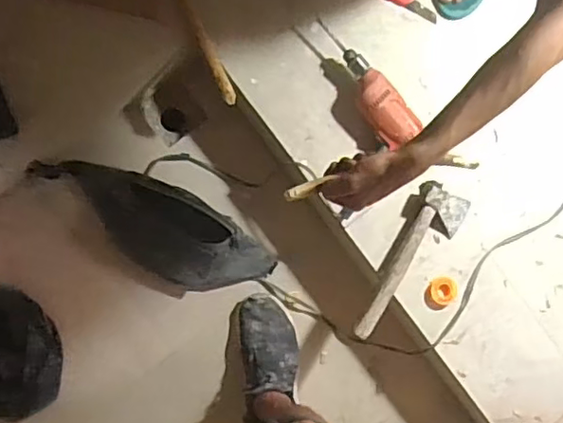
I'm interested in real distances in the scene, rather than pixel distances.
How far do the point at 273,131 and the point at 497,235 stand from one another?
472 mm

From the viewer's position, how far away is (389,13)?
114.3 centimetres

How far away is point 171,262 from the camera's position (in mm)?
1205

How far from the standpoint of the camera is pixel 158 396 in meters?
1.196

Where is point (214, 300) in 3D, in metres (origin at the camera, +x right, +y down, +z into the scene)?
(-0.131, 0.176, 1.201)

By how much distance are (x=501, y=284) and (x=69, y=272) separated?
843 mm

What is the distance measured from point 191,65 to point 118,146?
0.703 feet

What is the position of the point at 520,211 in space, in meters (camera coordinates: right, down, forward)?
(0.466, -0.001, 1.154)

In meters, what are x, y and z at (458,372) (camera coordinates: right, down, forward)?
(0.338, 0.307, 1.121)

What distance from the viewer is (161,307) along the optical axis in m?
1.208

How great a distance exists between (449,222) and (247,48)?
0.480 metres

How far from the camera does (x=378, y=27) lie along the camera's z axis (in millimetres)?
1143

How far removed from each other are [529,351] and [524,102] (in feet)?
1.581

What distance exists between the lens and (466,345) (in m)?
1.130

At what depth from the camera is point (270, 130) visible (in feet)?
3.646

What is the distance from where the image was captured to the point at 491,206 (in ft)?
3.744

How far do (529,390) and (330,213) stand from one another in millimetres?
525

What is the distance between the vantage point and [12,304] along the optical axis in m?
1.109
